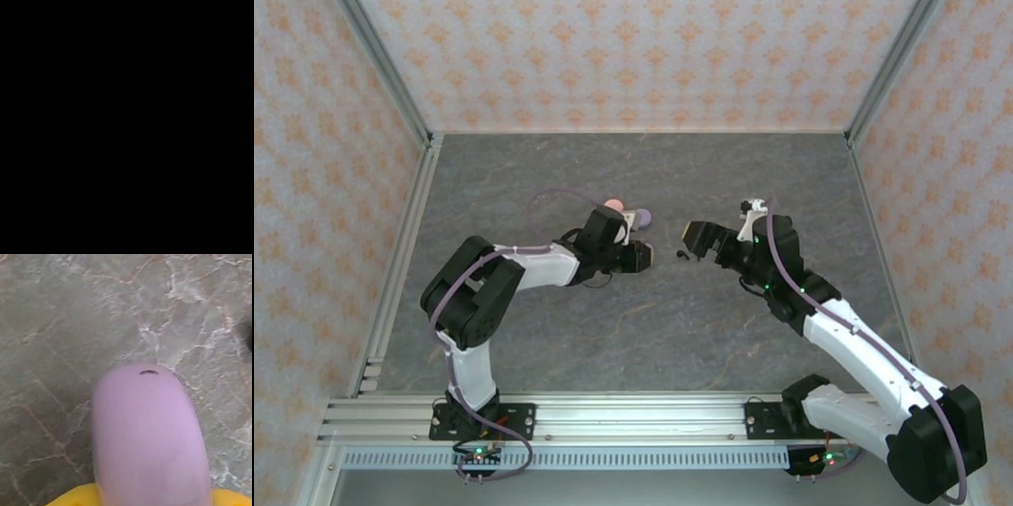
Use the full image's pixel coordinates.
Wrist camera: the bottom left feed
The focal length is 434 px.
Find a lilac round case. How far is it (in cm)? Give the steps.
Location: (146, 464)
Endpoints: (99, 493), (209, 475)
Size in the image = sqrt((209 - 99)^2 + (493 - 475)^2) = 111 px
Physical size ≈ 1.9 cm
Depth = focal length * physical size / size in the image = 434 * 1.9 / 111 = 7.4 cm
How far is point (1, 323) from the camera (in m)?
0.112
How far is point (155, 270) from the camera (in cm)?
14.1
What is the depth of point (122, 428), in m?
0.076
